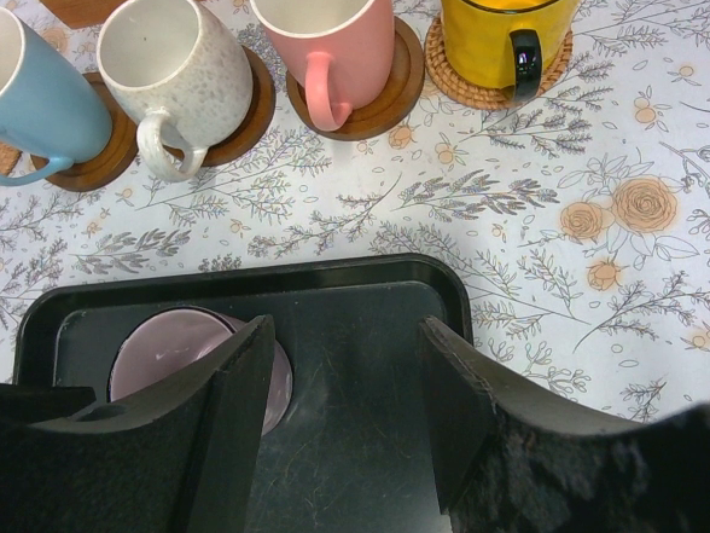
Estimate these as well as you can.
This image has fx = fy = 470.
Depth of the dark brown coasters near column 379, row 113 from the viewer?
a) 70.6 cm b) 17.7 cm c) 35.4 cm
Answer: c
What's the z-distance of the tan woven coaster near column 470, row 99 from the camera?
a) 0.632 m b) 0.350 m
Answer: b
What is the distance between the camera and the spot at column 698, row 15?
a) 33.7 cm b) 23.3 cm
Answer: a
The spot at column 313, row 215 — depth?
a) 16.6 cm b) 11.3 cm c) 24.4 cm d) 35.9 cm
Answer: d
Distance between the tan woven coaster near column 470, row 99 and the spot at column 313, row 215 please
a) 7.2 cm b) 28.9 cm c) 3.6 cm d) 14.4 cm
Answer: d
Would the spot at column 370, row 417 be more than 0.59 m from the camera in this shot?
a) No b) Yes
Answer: a
